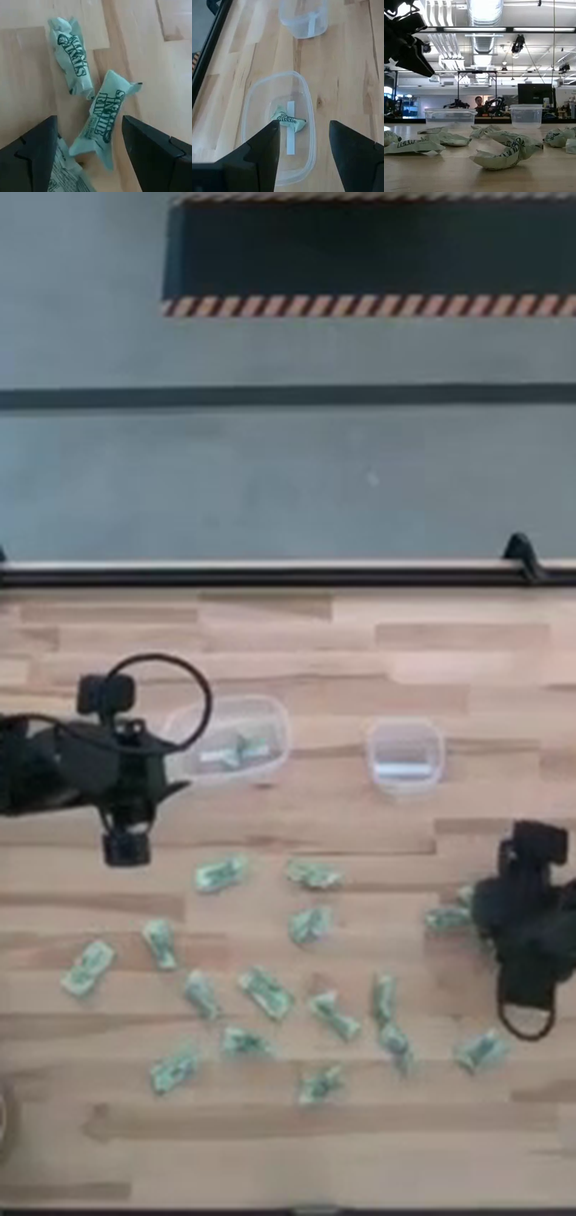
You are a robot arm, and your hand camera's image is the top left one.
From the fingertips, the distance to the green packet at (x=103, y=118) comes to 9 mm.
